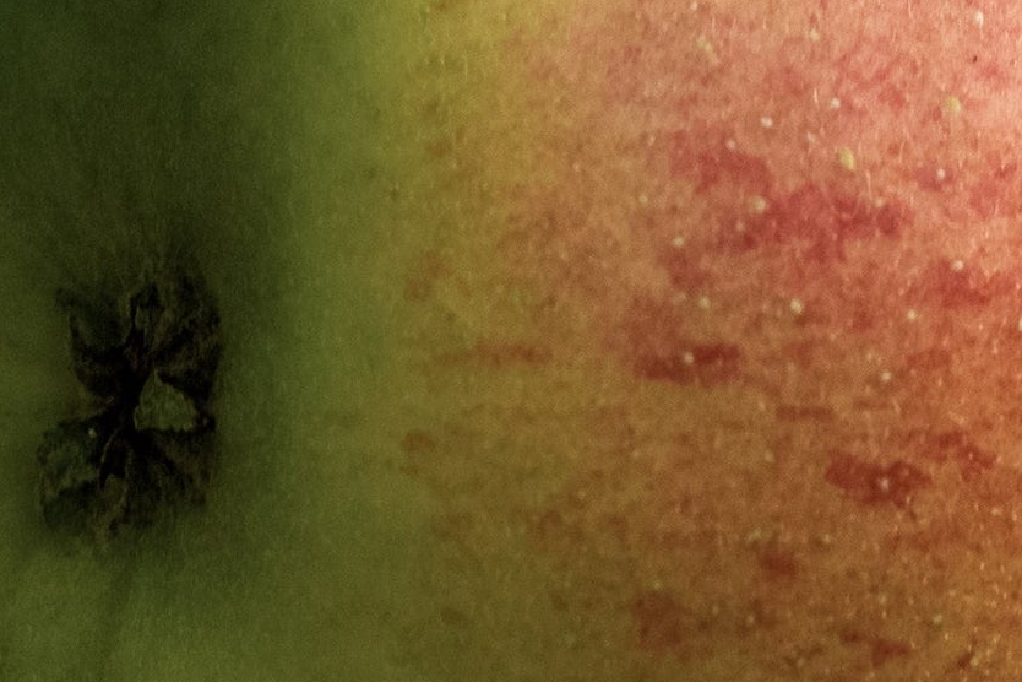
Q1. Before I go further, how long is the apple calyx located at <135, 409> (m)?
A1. 0.013 m.

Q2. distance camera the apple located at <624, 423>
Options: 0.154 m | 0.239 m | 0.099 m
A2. 0.154 m

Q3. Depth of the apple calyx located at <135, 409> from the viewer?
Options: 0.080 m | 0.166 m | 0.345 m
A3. 0.166 m

